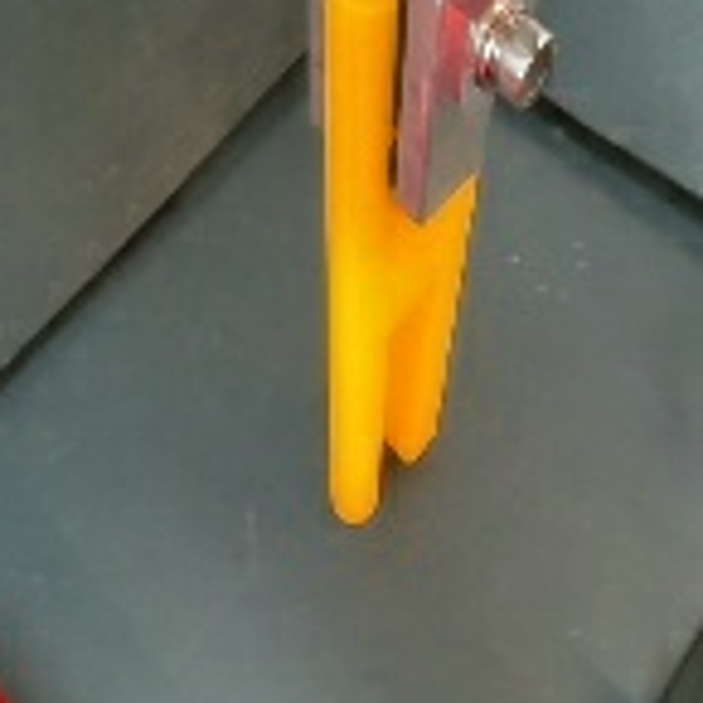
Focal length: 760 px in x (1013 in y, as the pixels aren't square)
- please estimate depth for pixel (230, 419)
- 0.257 m or so.
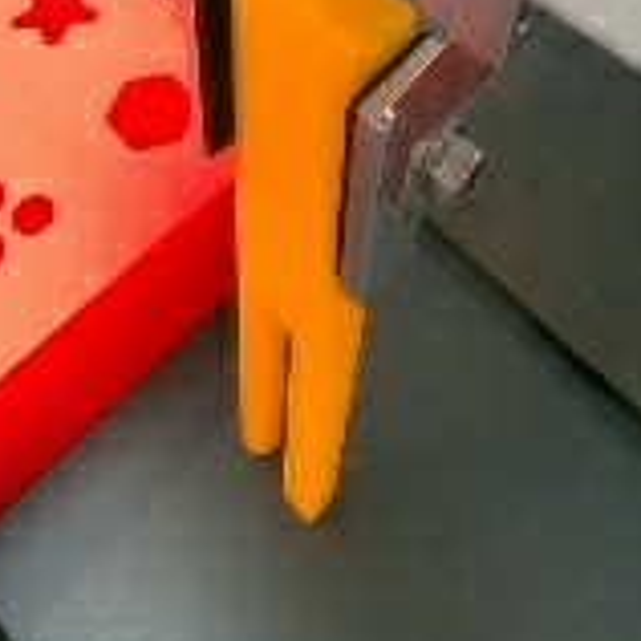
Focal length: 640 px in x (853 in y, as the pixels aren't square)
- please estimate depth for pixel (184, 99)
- 0.258 m or so.
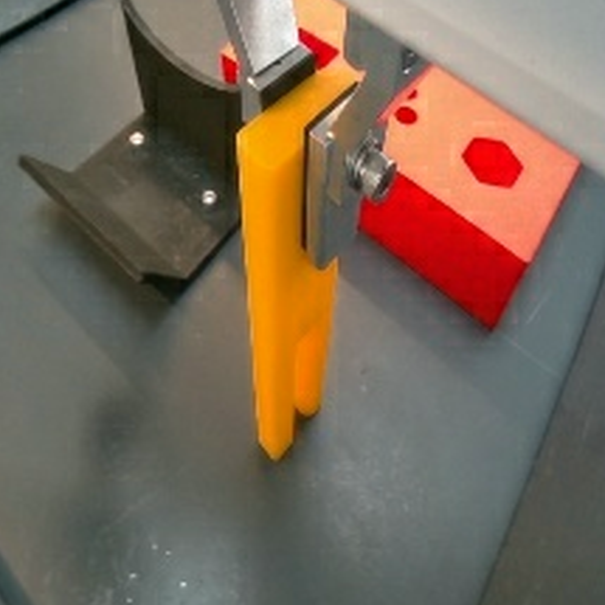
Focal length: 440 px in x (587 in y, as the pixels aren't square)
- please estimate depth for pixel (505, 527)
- 0.224 m or so.
